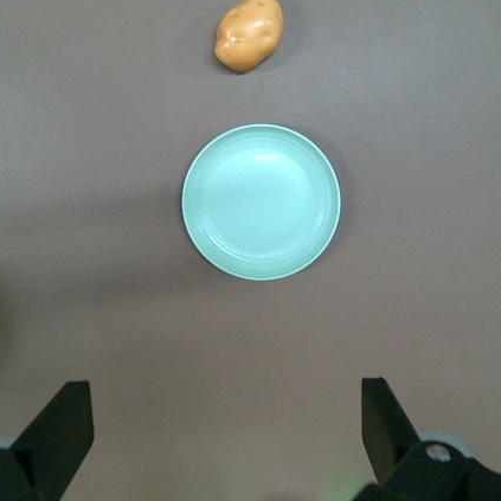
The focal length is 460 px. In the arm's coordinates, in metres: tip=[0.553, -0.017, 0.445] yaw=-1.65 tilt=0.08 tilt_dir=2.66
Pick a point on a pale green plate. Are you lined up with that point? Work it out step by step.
Pale green plate: at (259, 201)
Where the gripper would land: (264, 191)
Gap right in the picture ≈ -0.006 m
Gap up in the picture ≈ -0.014 m
Picture right, in the arm's axes = (cos(yaw), sin(yaw)) = (cos(-1.65), sin(-1.65)) = (-0.079, -0.997)
Picture up, in the arm's axes = (-sin(yaw), cos(yaw)) = (0.997, -0.079)
Move = gap right × picture right + gap up × picture up = -0.006 × (-0.079, -0.997) + (-0.014) × (0.997, -0.079) = (-0.013, 0.007) m
New position = tip + move = (0.553, -0.017) + (-0.013, 0.007) = (0.540, -0.010) m
Length of the move = √((-0.013)² + 0.007²) = 0.015 m
Lined up (within 0.02 m)? 0.015 < 0.02, so yes
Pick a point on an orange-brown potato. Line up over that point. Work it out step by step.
Orange-brown potato: at (251, 31)
Where the gripper would land: (264, 191)
Gap right in the picture ≈ -0.010 m
Gap up in the picture ≈ 0.186 m
Picture right, in the arm's axes = (cos(yaw), sin(yaw)) = (cos(-1.65), sin(-1.65)) = (-0.079, -0.997)
Picture up, in the arm's axes = (-sin(yaw), cos(yaw)) = (0.997, -0.079)
Move = gap right × picture right + gap up × picture up = -0.010 × (-0.079, -0.997) + 0.186 × (0.997, -0.079) = (0.186, -0.005) m
New position = tip + move = (0.553, -0.017) + (0.186, -0.005) = (0.739, -0.022) m
Length of the move = √(0.186² + (-0.005)²) = 0.186 m
Lined up before moving (within 0.02 m)? 0.186 ≥ 0.02, so no
